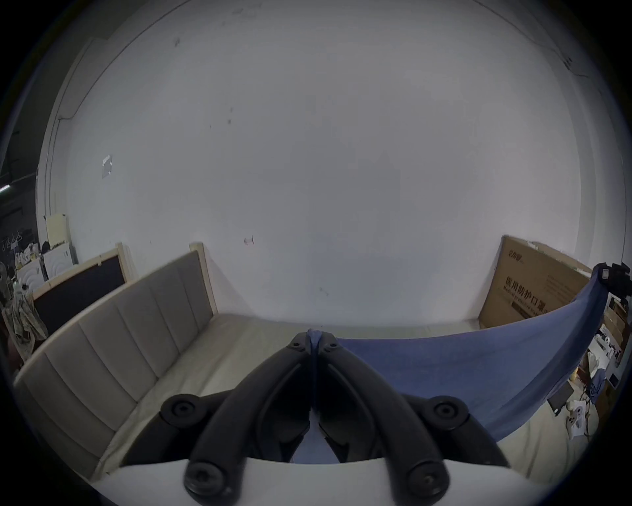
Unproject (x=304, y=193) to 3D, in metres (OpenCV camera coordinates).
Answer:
(-0.045, -0.233, 0.699)

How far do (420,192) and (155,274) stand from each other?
105.9 centimetres

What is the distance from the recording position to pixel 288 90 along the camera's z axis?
56.5 cm

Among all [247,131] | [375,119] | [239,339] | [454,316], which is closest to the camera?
[375,119]

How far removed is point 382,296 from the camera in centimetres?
79.8

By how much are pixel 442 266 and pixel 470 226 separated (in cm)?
22.9

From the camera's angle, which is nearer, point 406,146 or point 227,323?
point 406,146

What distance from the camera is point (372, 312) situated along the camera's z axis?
2.718ft

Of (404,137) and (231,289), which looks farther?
(231,289)

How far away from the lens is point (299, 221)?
2.414 ft

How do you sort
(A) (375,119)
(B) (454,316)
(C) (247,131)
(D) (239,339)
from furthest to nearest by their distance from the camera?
(B) (454,316) > (D) (239,339) > (C) (247,131) > (A) (375,119)

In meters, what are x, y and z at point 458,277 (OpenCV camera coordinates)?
(0.685, 0.114, 0.728)

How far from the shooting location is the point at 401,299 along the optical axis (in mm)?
794

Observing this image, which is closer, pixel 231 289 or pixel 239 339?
pixel 239 339

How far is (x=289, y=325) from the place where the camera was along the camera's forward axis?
838 mm

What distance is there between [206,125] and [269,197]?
0.494 meters

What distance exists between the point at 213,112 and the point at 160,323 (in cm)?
92.1

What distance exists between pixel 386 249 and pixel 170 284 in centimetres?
88.0

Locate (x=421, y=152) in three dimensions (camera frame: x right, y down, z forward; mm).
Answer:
(415, -399, 590)

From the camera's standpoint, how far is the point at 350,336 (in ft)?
2.508

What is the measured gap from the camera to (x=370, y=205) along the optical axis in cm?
68.5

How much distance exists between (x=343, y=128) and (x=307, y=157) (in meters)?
0.182

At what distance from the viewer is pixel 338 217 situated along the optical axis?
71.5 centimetres
